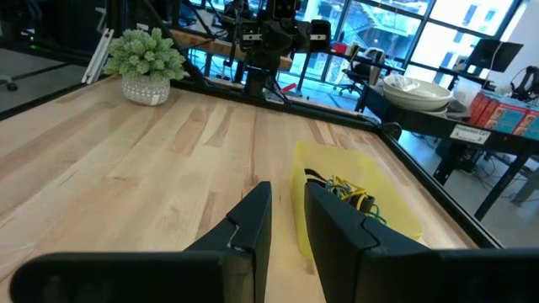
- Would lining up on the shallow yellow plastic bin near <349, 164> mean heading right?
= Yes.
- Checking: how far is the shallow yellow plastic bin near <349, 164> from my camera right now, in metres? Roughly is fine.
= 0.44
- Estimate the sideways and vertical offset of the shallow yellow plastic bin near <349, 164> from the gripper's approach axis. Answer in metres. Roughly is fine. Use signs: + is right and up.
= 0.12, -0.12
